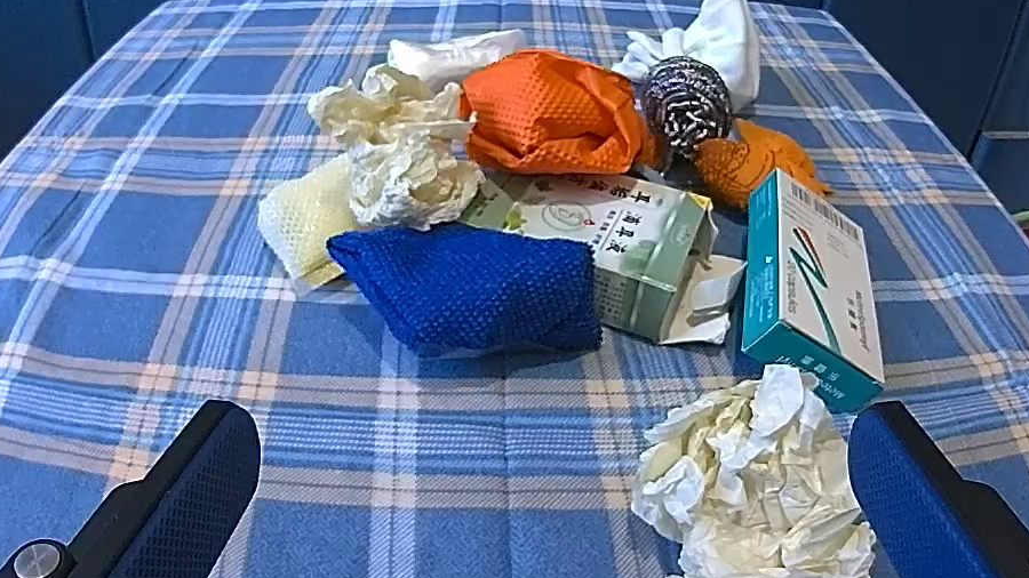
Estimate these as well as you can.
the white tissue at (744, 476) depth estimate: 15 centimeters.
the blue cloth at (459, 290) camera distance: 21 centimeters.
longest side of the blue cloth at (459, 290): 7 centimeters.
